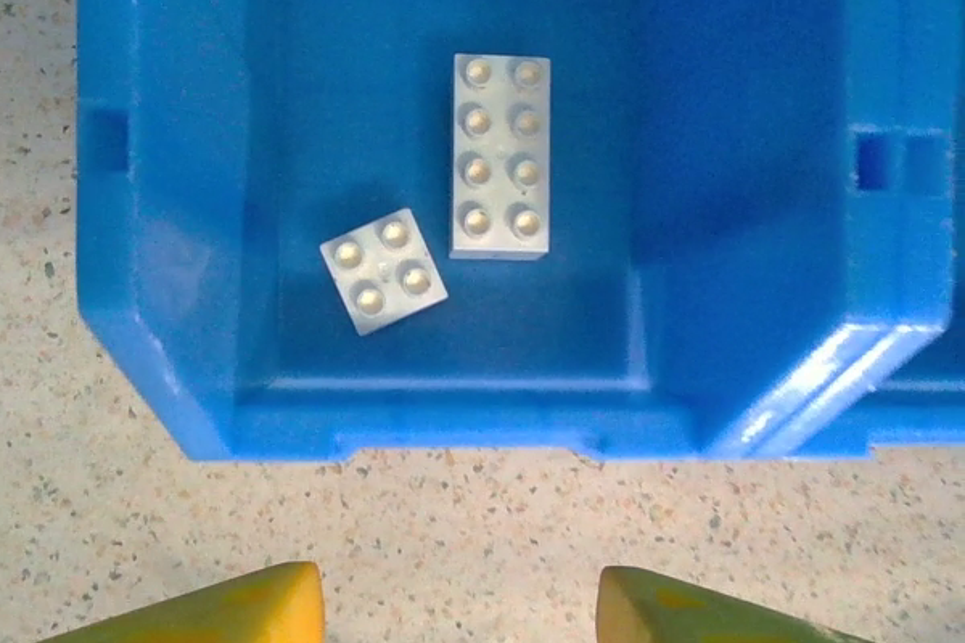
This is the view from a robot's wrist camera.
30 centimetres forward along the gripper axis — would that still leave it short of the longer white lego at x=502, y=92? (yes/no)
no
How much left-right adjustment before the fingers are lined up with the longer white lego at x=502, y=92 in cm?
right by 1.3 centimetres
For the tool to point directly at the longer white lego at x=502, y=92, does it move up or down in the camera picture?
up
